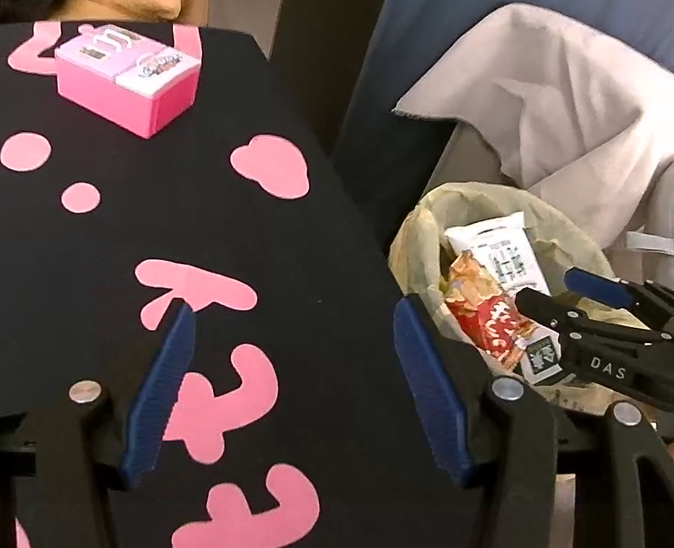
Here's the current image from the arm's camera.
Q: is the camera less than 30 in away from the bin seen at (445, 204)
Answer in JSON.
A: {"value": true}
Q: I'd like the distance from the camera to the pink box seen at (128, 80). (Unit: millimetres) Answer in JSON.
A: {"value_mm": 265}
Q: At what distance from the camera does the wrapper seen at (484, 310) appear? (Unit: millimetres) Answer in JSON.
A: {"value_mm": 308}
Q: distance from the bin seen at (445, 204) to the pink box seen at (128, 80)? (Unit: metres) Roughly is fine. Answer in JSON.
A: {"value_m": 0.27}
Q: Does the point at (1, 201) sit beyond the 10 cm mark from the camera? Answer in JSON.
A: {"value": true}
